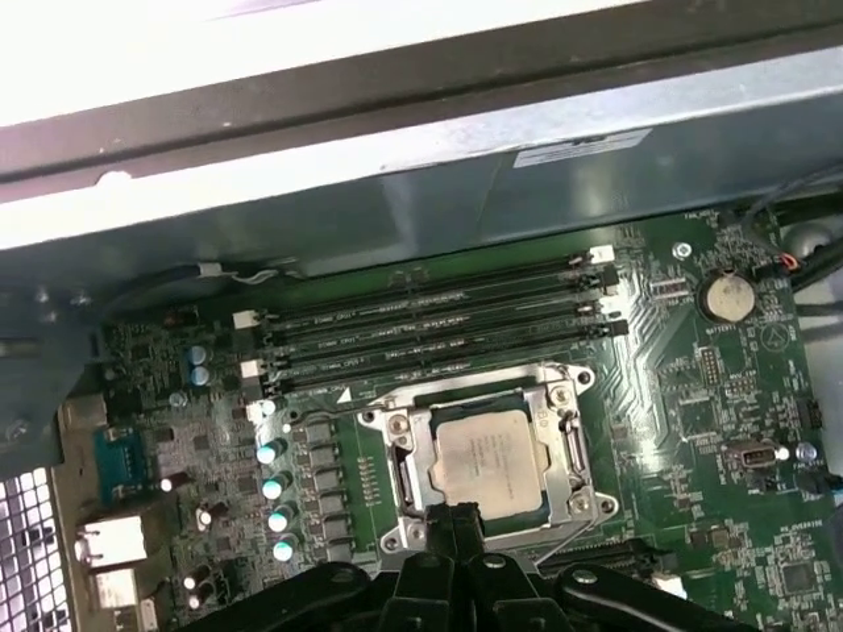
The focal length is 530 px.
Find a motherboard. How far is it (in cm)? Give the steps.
Position in the image: (601, 385)
Edges: (108, 415), (821, 420)
Size in pixels = √((821 - 108)² + (420 - 415)²) = 713 px
True size ≈ 29.4 cm
Depth = focal length · true size / size in pixels = 530 · 29.4 / 713 = 21.9 cm
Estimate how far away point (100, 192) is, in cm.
8.0
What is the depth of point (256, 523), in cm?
22.6
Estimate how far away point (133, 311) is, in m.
0.23
